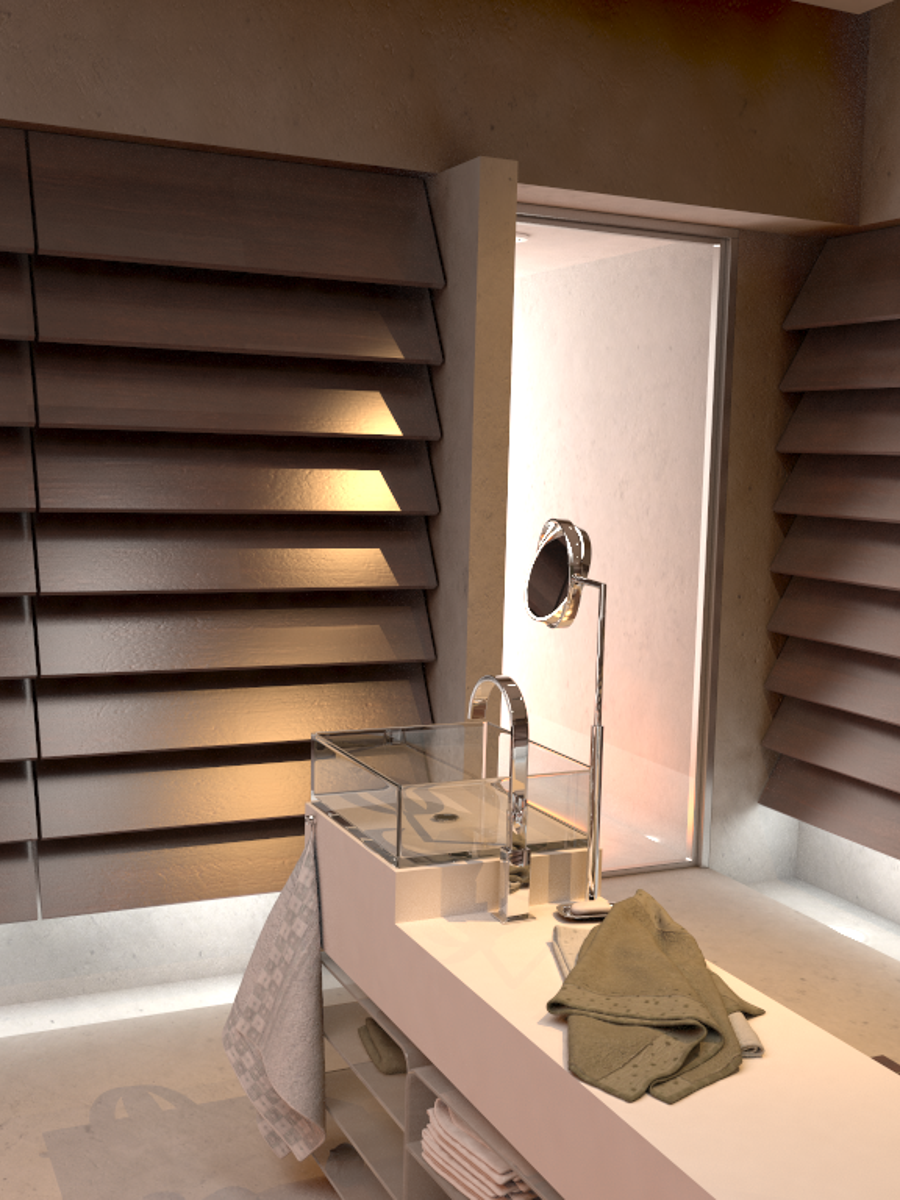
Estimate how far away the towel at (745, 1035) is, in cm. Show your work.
Edges: (550, 946), (758, 1036)
True size ≈ 29.6 cm
Size in pixels = √((758 - 550)² + (1036 - 946)²) = 227 px
Focal length ≈ 1390 px
Depth = focal length · true size / size in pixels = 1390 · 29.6 / 227 = 181.3 cm
